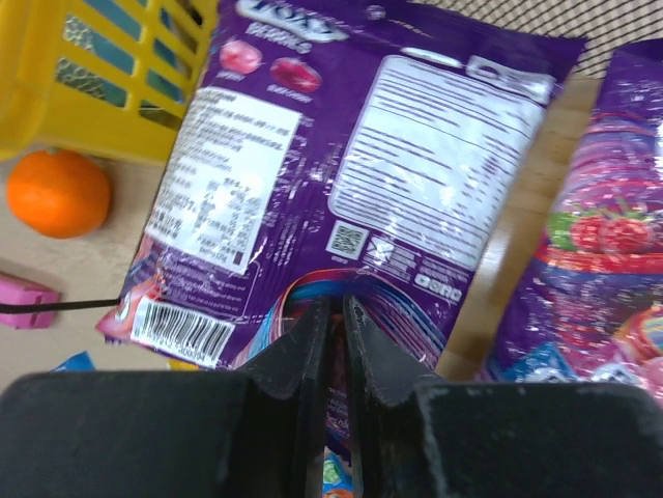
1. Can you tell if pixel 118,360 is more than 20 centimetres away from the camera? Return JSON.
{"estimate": true}
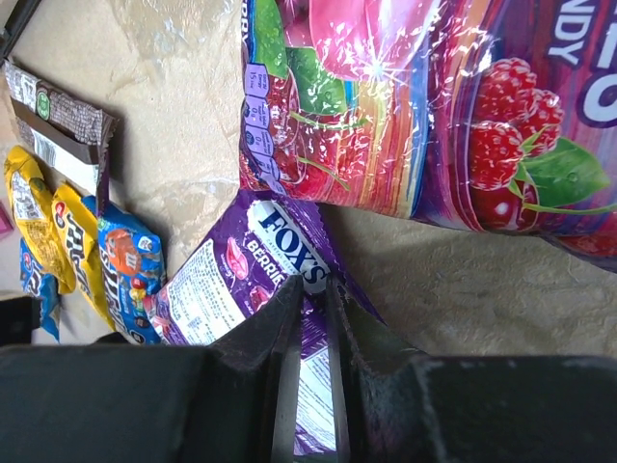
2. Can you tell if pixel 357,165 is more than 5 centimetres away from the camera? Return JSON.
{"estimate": true}
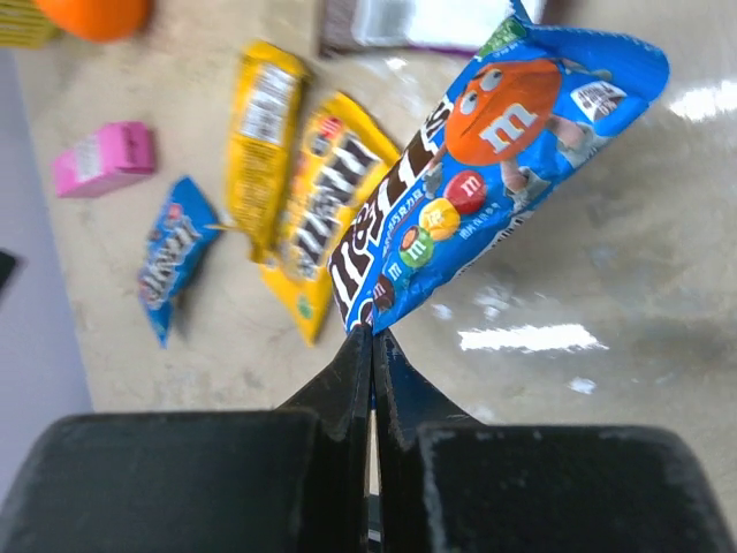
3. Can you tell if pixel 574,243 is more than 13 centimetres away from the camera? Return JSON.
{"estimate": true}
